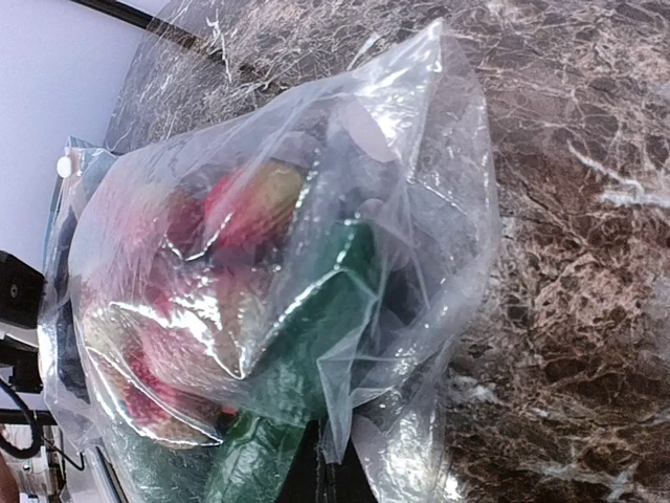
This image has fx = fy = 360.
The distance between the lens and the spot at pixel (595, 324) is 7.6cm.
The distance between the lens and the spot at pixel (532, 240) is 9.2cm.
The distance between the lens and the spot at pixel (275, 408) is 9.9cm.
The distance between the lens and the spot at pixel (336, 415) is 9.2cm.
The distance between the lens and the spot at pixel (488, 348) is 9.6cm.
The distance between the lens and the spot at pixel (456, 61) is 11.6cm.
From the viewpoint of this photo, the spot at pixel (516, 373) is 8.9cm away.
